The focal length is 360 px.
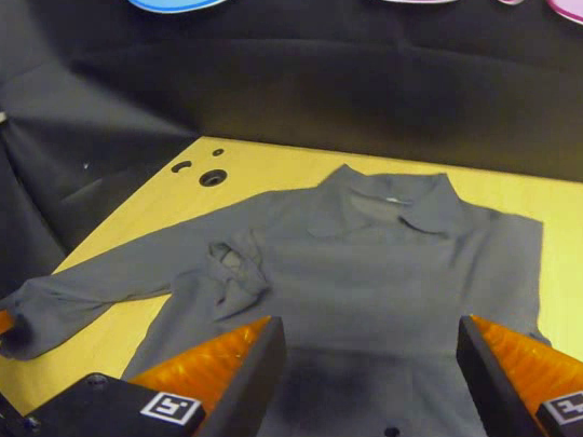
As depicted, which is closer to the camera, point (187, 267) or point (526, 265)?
point (526, 265)

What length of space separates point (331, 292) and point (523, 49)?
1.339 ft

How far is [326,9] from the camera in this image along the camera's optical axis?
1.150 ft

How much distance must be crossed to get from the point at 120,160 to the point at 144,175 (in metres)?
0.079

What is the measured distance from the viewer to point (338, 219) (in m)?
0.494

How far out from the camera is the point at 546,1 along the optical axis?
0.226 metres

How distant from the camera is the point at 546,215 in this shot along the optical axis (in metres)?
0.429

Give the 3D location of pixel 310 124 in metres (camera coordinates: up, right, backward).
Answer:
(0.181, 0.029, -0.572)

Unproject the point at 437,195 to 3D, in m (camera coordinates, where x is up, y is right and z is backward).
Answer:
(0.036, 0.219, -0.486)

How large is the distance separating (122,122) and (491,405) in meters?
0.847

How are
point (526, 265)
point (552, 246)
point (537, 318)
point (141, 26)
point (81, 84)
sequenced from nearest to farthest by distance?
point (537, 318), point (526, 265), point (552, 246), point (141, 26), point (81, 84)

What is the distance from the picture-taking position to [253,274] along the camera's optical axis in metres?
0.408

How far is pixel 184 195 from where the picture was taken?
0.609 meters

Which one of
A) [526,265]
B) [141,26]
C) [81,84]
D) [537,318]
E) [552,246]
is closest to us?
[537,318]

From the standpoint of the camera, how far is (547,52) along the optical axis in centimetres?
28.2

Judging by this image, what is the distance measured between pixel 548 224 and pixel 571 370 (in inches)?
17.86

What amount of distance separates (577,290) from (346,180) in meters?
0.391

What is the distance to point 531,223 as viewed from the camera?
376 mm

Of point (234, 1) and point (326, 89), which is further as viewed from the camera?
point (326, 89)

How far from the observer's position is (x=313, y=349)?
0.332 m

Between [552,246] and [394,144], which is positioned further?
[394,144]

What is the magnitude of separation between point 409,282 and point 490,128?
0.287 m

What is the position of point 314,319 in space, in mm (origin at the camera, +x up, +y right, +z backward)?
(-126, 21, -363)
